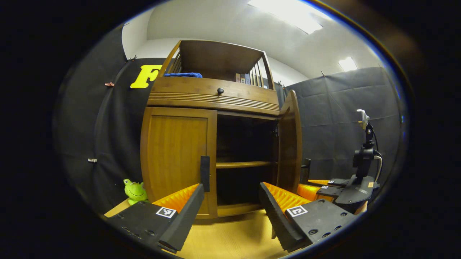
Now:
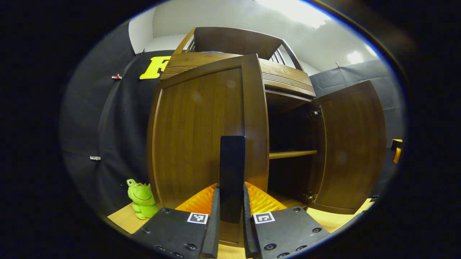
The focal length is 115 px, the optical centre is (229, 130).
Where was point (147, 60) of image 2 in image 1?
[137, 68]
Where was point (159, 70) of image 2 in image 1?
[148, 80]
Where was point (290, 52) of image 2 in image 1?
[267, 67]
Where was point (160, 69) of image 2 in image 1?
[148, 78]
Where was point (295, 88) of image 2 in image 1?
[257, 109]
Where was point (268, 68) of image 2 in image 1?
[234, 92]
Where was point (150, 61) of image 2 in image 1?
[140, 69]
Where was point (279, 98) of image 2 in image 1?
[243, 117]
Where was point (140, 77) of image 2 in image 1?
[131, 86]
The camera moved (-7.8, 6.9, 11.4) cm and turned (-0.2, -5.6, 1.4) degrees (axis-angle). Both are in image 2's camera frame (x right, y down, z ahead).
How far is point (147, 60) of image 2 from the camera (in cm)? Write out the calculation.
Same point in image 1: (137, 68)
Lens distortion: too large to triangulate
Depth by eye ≈ 68.1 cm
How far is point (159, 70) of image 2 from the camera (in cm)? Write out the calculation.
Same point in image 1: (148, 80)
Lens distortion: too large to triangulate
Depth by eye ≈ 71.7 cm
